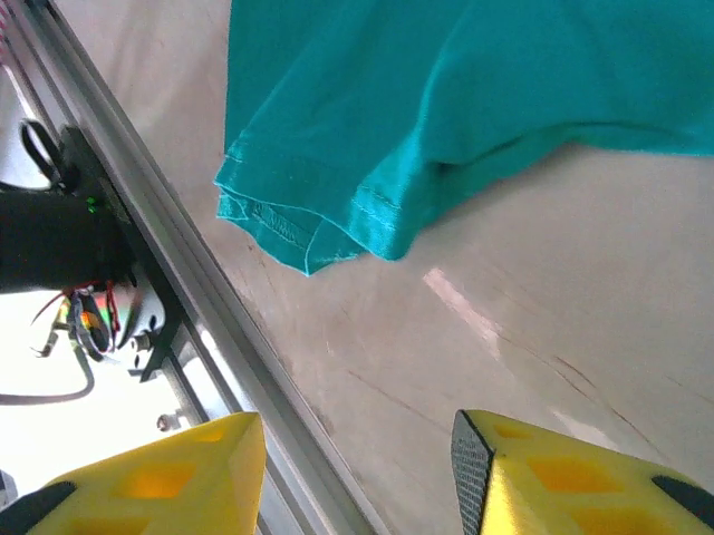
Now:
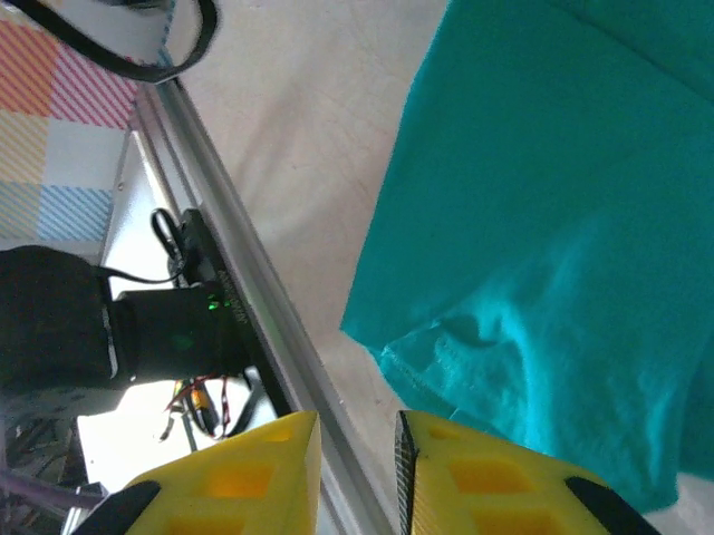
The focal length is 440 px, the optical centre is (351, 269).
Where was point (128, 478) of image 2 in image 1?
[29, 453]
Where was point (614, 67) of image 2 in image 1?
out of view
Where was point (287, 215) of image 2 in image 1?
[159, 97]
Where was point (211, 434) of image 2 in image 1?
[103, 351]
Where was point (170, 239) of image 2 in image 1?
[45, 155]
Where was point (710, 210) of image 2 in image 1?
out of view
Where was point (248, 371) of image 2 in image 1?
[133, 268]
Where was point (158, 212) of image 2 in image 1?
[30, 125]
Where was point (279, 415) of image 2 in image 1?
[164, 301]
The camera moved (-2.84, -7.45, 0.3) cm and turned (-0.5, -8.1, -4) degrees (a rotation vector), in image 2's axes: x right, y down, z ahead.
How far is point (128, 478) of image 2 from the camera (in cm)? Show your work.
In image 1: (29, 453)
Lens distortion: small
With the camera's turn undone = (29, 453) rotated by (0.5, 8.1, 4) degrees = (106, 414)
Disparity in y = 414 - 478 = -64 px
Pixels from centre = 414 - 269 = 145 px
Depth = (focal length * move down - pixels from centre * move ahead) / disparity = (440 * (-7.45) - 145 * 0.3) / (-64) = (-3278 - 43.5) / (-64) = -3321.5 / (-64) = 51.9 cm
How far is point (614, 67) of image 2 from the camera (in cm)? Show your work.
In image 1: out of view, so can't triangulate
Depth by eye: about 11.9 cm
